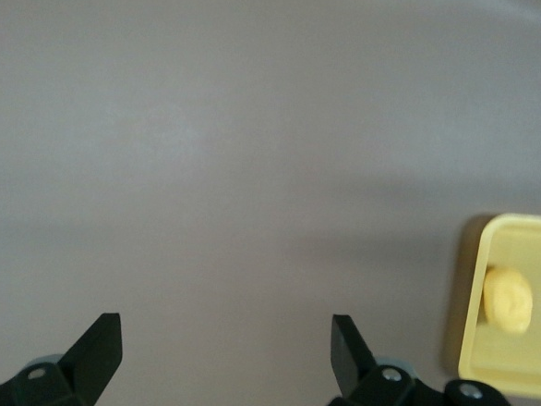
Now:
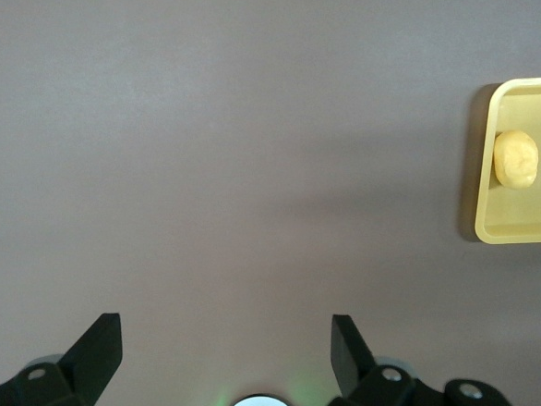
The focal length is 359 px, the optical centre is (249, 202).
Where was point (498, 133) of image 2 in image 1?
[489, 267]
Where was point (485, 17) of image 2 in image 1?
[481, 146]
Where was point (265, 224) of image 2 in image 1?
[227, 325]
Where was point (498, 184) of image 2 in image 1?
[487, 323]
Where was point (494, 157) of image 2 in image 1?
[483, 293]
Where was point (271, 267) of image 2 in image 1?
[228, 373]
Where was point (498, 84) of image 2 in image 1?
[492, 215]
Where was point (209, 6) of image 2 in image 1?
[197, 99]
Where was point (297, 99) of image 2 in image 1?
[276, 201]
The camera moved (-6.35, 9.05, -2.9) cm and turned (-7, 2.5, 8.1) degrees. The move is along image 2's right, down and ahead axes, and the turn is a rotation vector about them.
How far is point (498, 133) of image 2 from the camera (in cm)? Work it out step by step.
Same point in image 1: (489, 267)
Lens distortion: small
With the camera's turn undone = (489, 267) rotated by (7, -2.5, -8.1) degrees = (468, 189)
Disparity in y = 189 − 133 = 56 px
Pixels from centre = 189 − 202 = -13 px
Depth = (focal length × move down − pixels from centre × move ahead) / disparity = (359 × 9.05 − (-13) × (-2.9)) / 56 = (3248.95 − 37.7) / 56 = 3211.25 / 56 = 57.3 cm
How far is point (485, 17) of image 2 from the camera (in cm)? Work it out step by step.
Same point in image 1: (481, 146)
Lens distortion: small
With the camera's turn undone = (481, 146) rotated by (7, -2.5, -8.1) degrees = (453, 71)
Disparity in y = 71 − 17 = 54 px
Pixels from centre = 71 − 202 = -131 px
Depth = (focal length × move down − pixels from centre × move ahead) / disparity = (359 × 9.05 − (-131) × (-2.9)) / 54 = (3248.95 − 379.9) / 54 = 2869.05 / 54 = 53.1 cm
